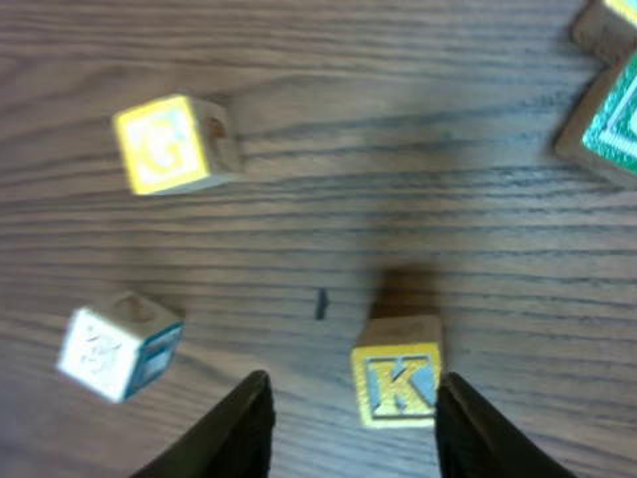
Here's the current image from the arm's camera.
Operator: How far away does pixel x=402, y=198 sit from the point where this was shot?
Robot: about 16.5 cm
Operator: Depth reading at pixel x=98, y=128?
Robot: about 19.8 cm
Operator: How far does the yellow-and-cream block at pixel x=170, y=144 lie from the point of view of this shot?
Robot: about 15.5 cm
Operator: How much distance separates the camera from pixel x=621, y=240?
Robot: about 14.5 cm
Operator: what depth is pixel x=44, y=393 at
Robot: about 22.6 cm
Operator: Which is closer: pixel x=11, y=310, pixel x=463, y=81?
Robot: pixel x=463, y=81
